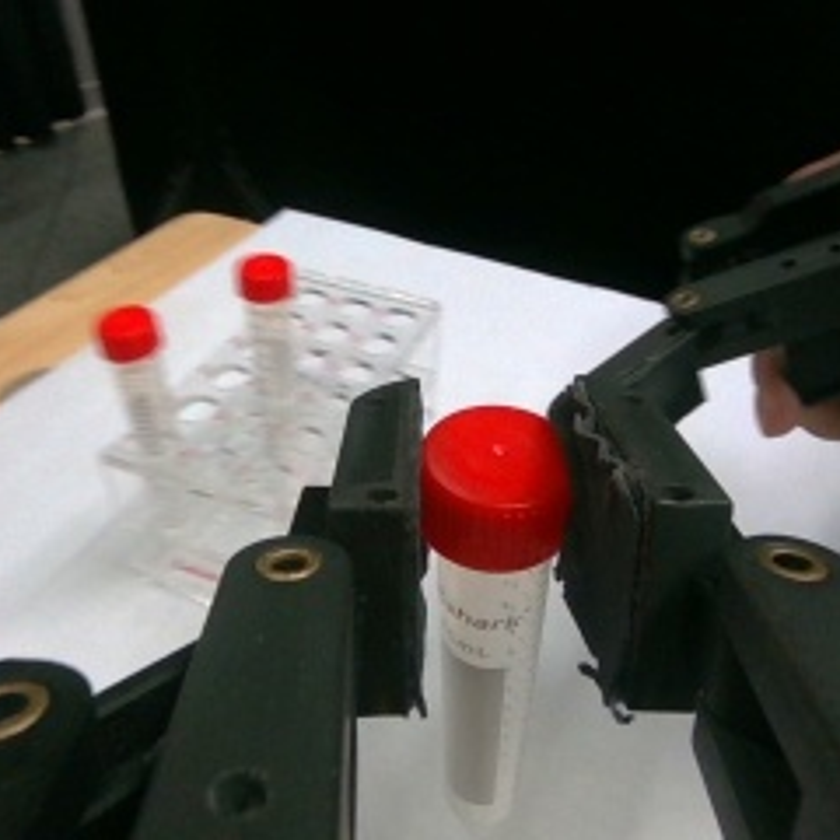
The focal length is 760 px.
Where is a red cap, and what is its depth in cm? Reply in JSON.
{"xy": [498, 498], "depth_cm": 8.4}
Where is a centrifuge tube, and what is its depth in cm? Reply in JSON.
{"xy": [127, 330], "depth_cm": 25.1}
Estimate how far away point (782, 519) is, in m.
0.366
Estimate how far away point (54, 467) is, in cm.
38.0
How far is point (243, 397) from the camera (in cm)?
31.7
